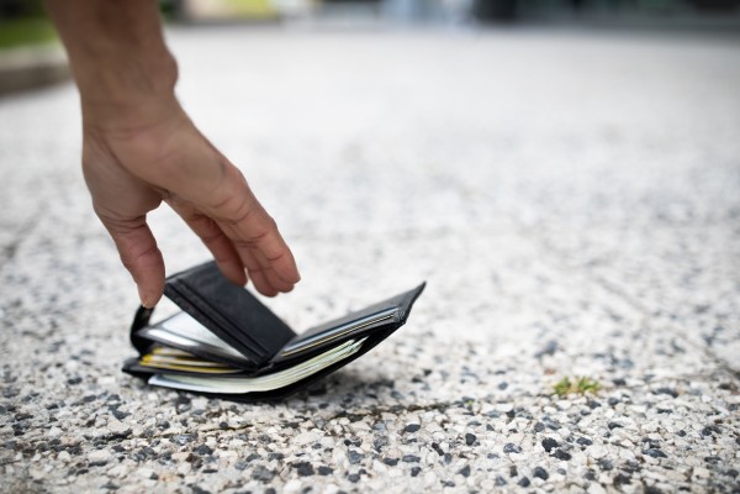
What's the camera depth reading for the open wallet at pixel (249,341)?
22.3 in
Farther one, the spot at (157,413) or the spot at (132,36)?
The spot at (157,413)
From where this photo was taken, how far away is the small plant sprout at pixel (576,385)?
23.0 in
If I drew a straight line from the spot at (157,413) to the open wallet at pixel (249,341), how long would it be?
2.6 in
